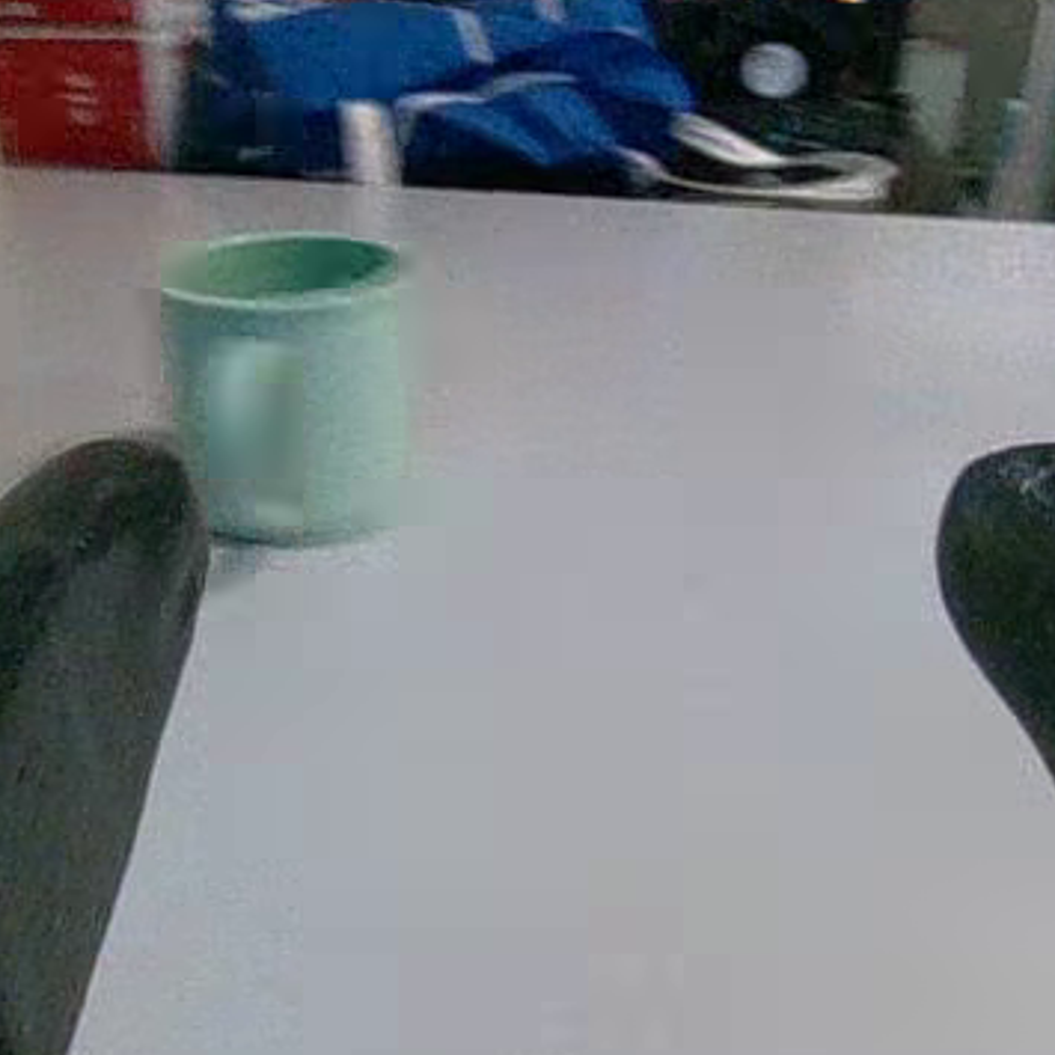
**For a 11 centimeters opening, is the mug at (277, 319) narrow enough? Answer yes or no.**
Yes

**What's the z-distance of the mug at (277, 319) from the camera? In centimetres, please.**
33.6

